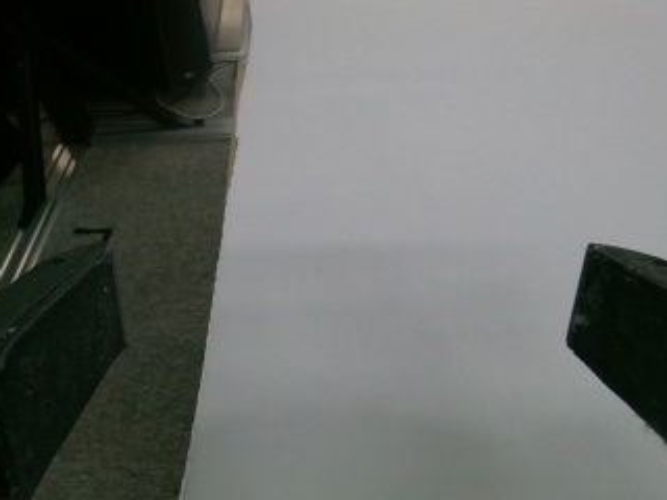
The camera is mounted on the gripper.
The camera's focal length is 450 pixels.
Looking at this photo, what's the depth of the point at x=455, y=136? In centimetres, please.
~22.2 cm
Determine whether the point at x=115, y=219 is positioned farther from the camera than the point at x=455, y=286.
yes
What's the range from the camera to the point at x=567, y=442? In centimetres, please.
~13.3 cm
